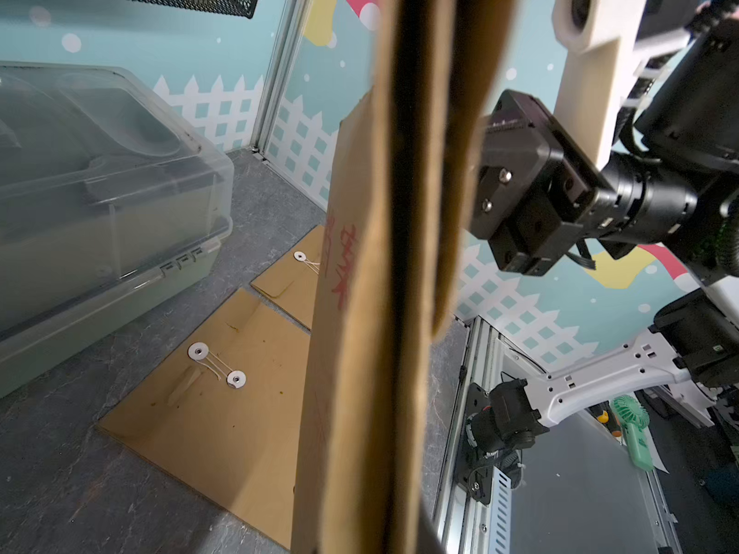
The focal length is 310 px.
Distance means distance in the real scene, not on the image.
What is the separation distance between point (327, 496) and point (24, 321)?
1.155ft

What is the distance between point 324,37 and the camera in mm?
666

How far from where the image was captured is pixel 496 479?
0.544 metres

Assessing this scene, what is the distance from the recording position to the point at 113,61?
0.450 meters

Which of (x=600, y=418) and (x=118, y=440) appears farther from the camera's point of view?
(x=600, y=418)

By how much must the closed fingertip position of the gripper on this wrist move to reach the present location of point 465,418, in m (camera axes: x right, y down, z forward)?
(0.179, 0.202, 0.491)

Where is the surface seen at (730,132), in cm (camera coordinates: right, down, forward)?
(19.7, -7.4, 16.0)

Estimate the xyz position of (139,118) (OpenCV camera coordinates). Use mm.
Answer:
(-256, -166, 350)

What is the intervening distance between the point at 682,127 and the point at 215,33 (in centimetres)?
67.6

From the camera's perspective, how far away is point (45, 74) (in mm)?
315

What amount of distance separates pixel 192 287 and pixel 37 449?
9.11 inches

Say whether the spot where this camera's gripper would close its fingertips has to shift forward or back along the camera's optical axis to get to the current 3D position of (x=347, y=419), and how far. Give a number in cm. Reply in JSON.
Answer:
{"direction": "back", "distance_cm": 3.3}

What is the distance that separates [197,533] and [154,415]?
0.129m

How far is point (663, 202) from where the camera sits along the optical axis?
0.189 m

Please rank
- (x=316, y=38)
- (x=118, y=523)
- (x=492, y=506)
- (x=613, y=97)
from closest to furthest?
1. (x=613, y=97)
2. (x=118, y=523)
3. (x=492, y=506)
4. (x=316, y=38)

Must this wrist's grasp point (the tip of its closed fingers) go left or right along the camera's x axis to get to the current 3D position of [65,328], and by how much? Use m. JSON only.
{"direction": "left", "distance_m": 0.281}

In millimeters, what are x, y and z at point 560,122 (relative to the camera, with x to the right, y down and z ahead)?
(112, -85, 176)

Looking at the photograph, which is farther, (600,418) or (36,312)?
(600,418)

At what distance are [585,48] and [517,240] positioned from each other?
9.2 cm

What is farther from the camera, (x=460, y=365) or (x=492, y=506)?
(x=460, y=365)

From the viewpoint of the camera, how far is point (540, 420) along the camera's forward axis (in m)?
0.469

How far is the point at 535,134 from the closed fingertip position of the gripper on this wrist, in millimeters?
164

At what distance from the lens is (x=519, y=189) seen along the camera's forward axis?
0.174 m

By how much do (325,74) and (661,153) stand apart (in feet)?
2.266

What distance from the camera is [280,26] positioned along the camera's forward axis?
0.660m

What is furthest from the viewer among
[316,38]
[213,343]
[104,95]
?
[316,38]

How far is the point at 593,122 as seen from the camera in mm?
154
